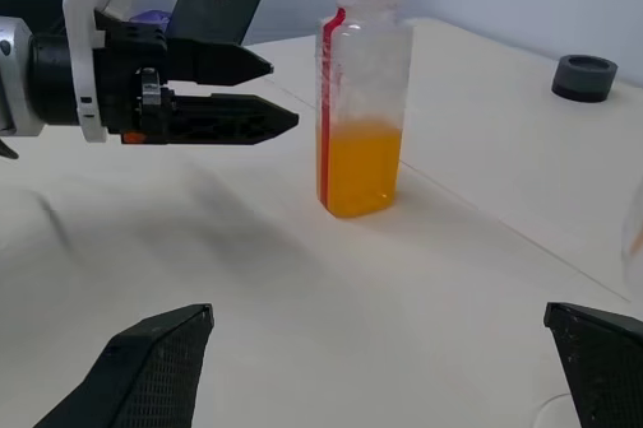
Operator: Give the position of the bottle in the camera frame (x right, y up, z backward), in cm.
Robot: (2.3, 13.8, -30.6)
